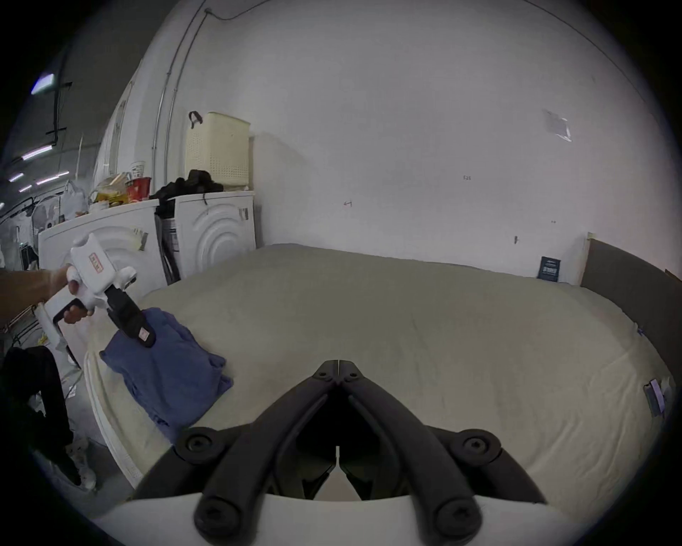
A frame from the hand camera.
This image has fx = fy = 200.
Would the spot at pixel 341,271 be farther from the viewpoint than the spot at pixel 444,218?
No
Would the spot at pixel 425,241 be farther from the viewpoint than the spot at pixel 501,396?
Yes
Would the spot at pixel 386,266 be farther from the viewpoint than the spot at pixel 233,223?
No
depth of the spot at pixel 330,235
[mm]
1204
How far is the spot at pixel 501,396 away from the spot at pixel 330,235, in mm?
1122
